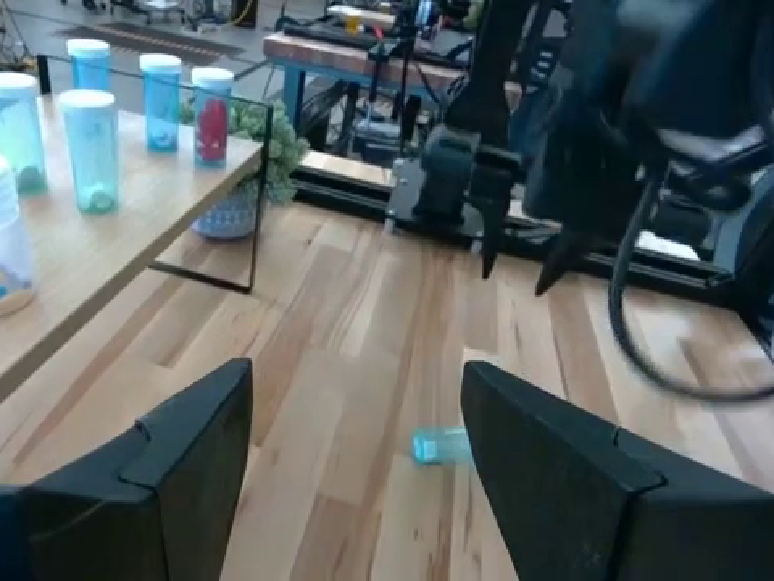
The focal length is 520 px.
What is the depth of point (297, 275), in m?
0.54
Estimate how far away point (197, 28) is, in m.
5.08
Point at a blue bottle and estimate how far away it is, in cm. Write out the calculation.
Position in the image: (160, 65)
Edge pixels: (160, 54), (160, 150)
Apparent span = 150 - 54 = 96 px
Real span ≈ 6.5 cm
Distance = focal length * real span / apparent span = 520 * 6.5 / 96 = 35.2 cm
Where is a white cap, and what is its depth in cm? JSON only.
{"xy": [5, 86], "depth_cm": 26.9}
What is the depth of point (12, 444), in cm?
33.1
